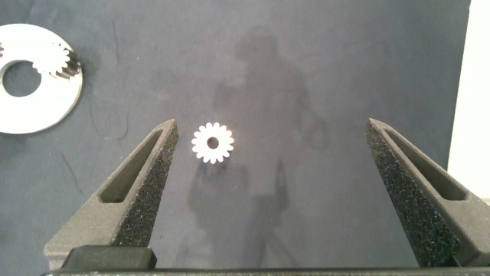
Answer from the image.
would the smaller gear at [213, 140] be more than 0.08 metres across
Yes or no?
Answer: no
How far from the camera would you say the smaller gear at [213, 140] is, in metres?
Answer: 0.313 metres
